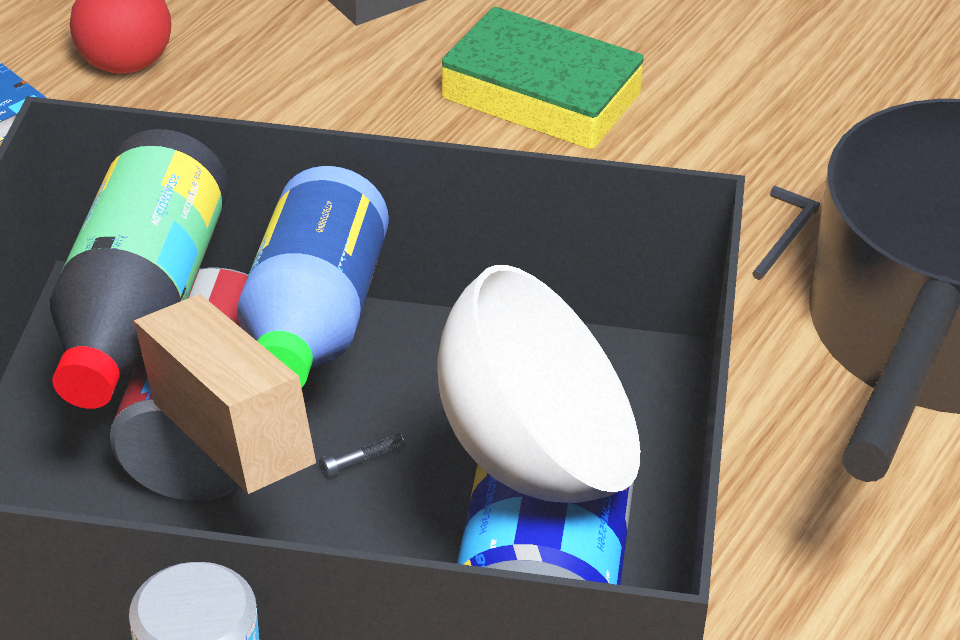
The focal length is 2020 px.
<question>Determine the distance from the bottle at (133, 257) to the bowl at (540, 388). (Unit: meters)</question>
<answer>0.215 m</answer>
<question>What's the distance from my viewpoint to the bolt at (358, 455), in meters?</question>
<answer>1.078 m</answer>
<question>Camera distance of the spot at (463, 116), in meters?</question>
<answer>1.322 m</answer>
